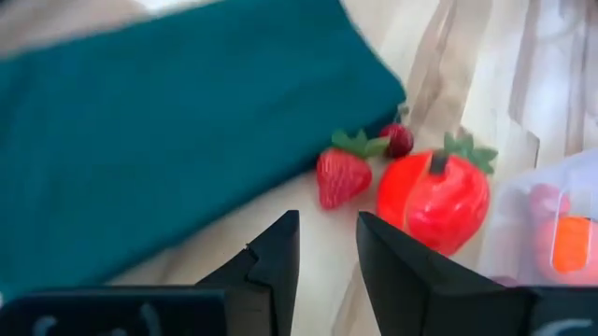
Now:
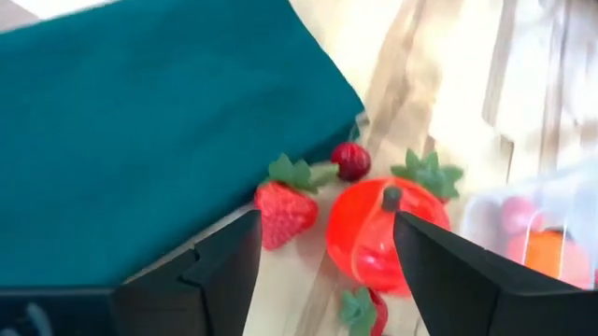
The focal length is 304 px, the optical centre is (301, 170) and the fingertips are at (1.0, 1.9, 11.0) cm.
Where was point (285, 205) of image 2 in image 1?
[346, 168]
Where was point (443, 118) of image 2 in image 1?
[473, 112]
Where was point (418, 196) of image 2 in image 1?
[461, 165]
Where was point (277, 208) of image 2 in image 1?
[339, 170]
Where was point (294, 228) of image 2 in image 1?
[354, 187]
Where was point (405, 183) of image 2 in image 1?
[449, 154]
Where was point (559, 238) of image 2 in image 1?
[587, 219]
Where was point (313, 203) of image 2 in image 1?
[368, 169]
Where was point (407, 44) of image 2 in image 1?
[441, 48]
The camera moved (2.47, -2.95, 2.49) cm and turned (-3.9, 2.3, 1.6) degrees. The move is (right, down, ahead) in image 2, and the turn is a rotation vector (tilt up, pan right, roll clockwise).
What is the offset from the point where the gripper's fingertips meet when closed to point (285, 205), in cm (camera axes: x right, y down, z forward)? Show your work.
Same point in image 1: (346, 168)
Lens distortion: small
Without the rotation = (346, 168) rotated by (3.9, -2.3, -1.6) degrees = (333, 146)
Parallax in y = 146 - 205 = -59 px
Pixels from centre = 146 - 170 = -24 px
Depth = (focal length × move down - pixels from centre × move ahead) / parallax = (304 × (-2.95) - (-24) × 2.49) / (-59) = (-896.8 - (-59.76)) / (-59) = -837.04 / (-59) = 14.2 cm
Right of the camera = (x - centre x) × depth / focal length = (285 - 301) × 14.2 / 304 = -0.7 cm
Down from the camera = (y - centre y) × depth / focal length = (205 - 170) × 14.2 / 304 = 1.6 cm
Offset = (right, down, depth) - fingertips = (-0.7, 1.6, 14.2) - (1.0, 1.9, 11.0) = (-1.7, -0.3, 3.2) cm
If I closed now, would that point be between the fingertips? no
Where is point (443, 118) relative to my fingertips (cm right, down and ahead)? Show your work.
Same point in image 1: (473, 112)
Lens distortion: small
Without the rotation = (473, 112) rotated by (3.9, -2.3, -1.6) degrees = (458, 87)
Parallax in y = 87 - 118 = -31 px
Pixels from centre = 87 - 170 = -83 px
Depth = (focal length × move down - pixels from centre × move ahead) / parallax = (304 × (-2.95) - (-83) × 2.49) / (-31) = (-896.8 - (-206.67)) / (-31) = -690.13 / (-31) = 22.3 cm
Right of the camera = (x - centre x) × depth / focal length = (443 - 301) × 22.3 / 304 = 10.4 cm
Down from the camera = (y - centre y) × depth / focal length = (118 - 170) × 22.3 / 304 = -3.8 cm
Offset = (right, down, depth) - fingertips = (10.4, -3.8, 22.3) - (1.0, 1.9, 11.0) = (9.4, -5.7, 11.3) cm
If I closed now, would that point be between the fingertips? no
